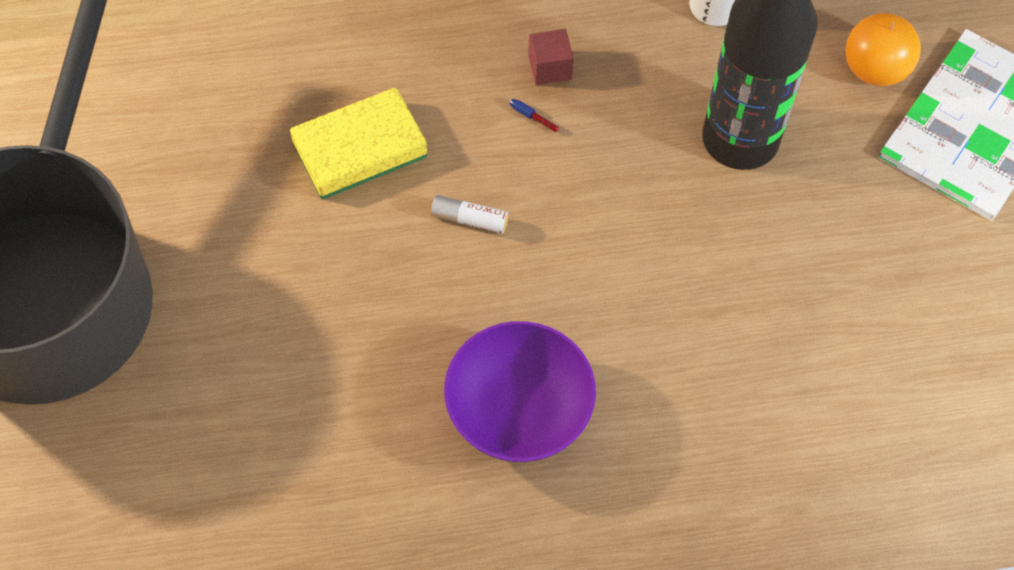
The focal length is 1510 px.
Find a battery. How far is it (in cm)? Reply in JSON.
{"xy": [469, 214], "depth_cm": 139.7}
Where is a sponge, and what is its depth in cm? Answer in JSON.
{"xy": [359, 143], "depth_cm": 142.3}
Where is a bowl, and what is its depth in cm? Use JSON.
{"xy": [520, 391], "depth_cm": 133.3}
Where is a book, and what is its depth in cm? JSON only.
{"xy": [962, 128], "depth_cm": 145.8}
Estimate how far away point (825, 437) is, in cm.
132.1
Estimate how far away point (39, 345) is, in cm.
122.6
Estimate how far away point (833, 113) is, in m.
1.477
